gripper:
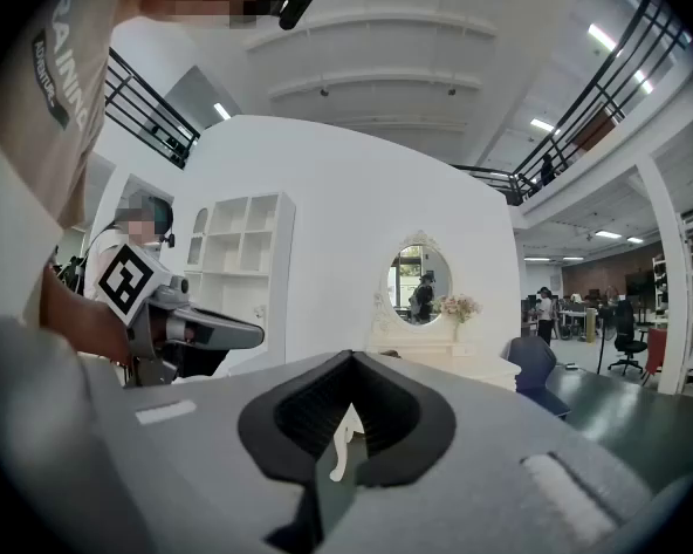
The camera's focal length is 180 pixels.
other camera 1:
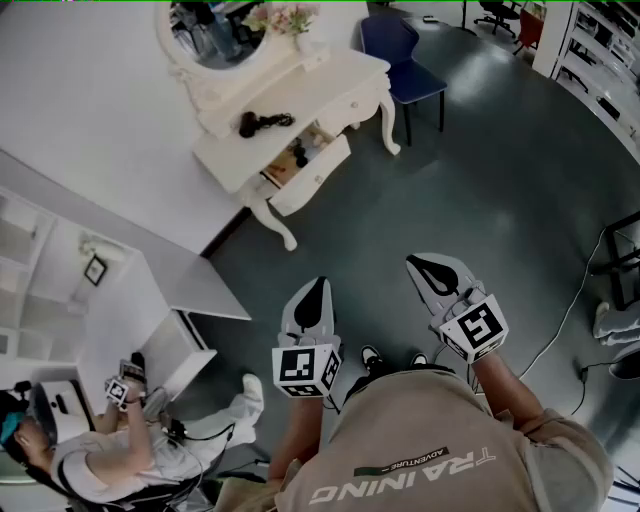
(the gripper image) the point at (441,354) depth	102.0cm
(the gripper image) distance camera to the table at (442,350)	102.9cm
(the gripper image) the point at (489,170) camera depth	262.6cm
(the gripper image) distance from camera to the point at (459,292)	108.5cm
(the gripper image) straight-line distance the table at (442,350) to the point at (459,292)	40.8cm
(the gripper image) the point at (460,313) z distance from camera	97.7cm
